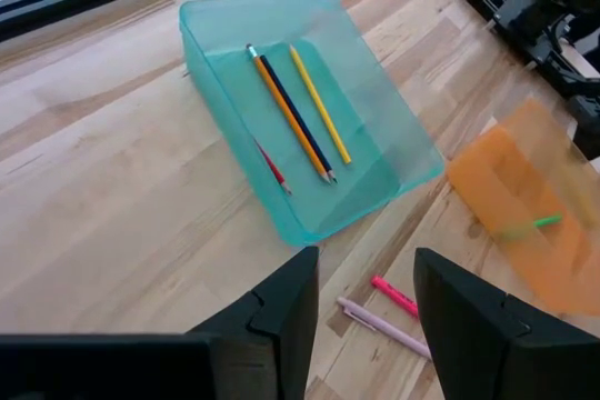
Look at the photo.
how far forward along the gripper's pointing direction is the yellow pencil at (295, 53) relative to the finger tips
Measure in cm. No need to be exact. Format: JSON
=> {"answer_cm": 39}
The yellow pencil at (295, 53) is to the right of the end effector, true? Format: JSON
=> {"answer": false}
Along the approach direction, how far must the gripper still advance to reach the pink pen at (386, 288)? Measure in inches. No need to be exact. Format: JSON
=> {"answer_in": 9}
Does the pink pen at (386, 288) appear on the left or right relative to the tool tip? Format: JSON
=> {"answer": "right"}
